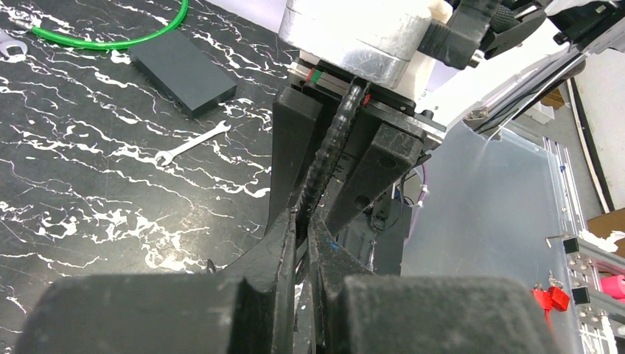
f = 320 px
The distance separating the black worktop at (88, 169) and point (192, 146) is roughly 14.6 cm.
Of the two, the black worktop at (88, 169) and point (163, 77), the farther is point (163, 77).
From point (77, 190) to point (99, 257) it is 10.0 cm.
The camera sees point (99, 257) at a depth of 40.0 cm.
The actual distance between point (592, 23) and point (37, 32) is close to 77.0 cm.
Compared with point (77, 190), point (192, 146) is farther from the lens by 8.4 cm.
Given point (592, 23) and point (37, 32), the farther one from the lens is point (37, 32).
Seen from the camera, point (411, 121) lies at a depth of 14.4 cm.
